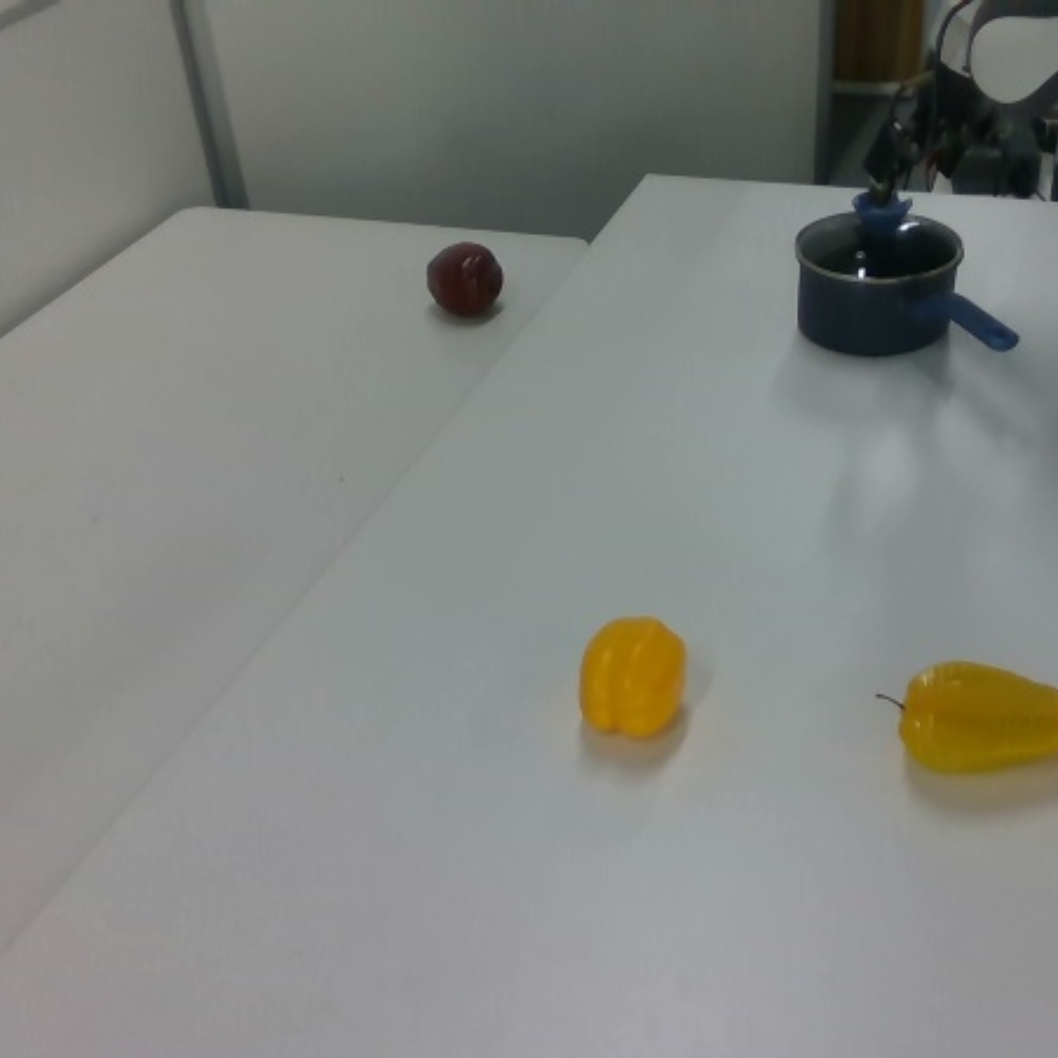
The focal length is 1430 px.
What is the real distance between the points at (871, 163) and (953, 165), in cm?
12.1
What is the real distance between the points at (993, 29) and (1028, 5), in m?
0.031
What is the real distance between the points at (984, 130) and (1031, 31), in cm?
31.6
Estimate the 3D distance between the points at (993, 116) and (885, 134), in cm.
13.4
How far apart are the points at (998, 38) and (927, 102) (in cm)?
20.3
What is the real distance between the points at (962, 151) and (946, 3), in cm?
20.0
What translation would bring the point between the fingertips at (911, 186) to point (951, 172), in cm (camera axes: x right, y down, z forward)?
4.2, -1.6, 0.7
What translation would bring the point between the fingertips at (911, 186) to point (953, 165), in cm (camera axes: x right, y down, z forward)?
4.2, -2.1, 0.0
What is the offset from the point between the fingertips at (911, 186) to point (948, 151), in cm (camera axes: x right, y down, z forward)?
3.7, -3.5, -0.3
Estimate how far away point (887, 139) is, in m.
1.339
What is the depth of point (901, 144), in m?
1.332
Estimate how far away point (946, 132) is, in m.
1.348
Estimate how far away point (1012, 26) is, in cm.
110.8
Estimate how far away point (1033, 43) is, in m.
1.100
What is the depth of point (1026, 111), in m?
1.146
